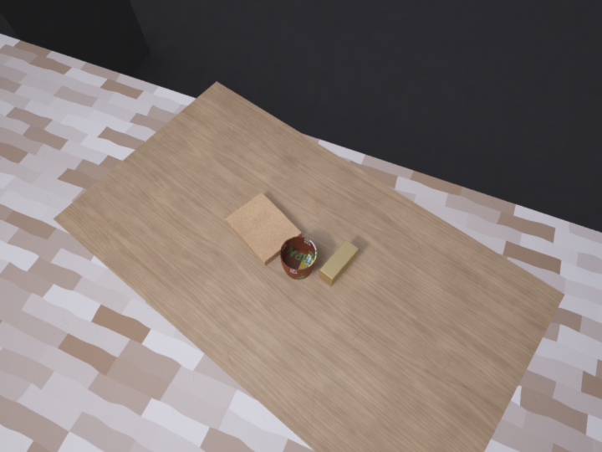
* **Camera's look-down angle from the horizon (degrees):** 63
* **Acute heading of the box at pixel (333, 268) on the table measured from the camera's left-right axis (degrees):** 49
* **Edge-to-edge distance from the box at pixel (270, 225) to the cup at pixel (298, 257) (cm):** 0.8
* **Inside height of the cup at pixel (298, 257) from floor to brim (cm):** 4.1
